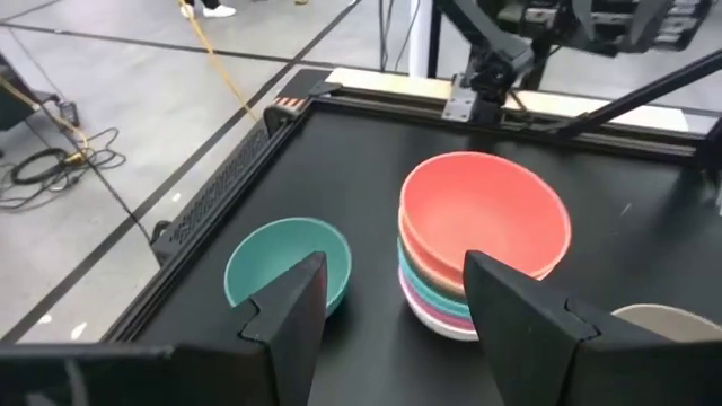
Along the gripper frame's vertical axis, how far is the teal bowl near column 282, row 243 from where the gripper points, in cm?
15.6 centimetres down

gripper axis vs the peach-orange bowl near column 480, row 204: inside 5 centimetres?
nope

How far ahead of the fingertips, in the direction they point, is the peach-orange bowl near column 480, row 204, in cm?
25.6 centimetres

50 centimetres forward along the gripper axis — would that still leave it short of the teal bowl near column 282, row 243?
nope

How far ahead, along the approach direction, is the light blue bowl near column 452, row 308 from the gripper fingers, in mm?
177 millimetres

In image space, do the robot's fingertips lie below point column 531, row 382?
nope

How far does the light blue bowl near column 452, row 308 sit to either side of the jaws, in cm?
6.8 centimetres to the right

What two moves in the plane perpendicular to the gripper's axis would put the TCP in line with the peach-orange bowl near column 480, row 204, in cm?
10.8 centimetres to the right, 7.0 centimetres down

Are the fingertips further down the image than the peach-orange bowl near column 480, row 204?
yep

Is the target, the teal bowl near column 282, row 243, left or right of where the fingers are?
left

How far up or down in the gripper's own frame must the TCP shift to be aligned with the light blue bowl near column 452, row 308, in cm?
14.0 centimetres down

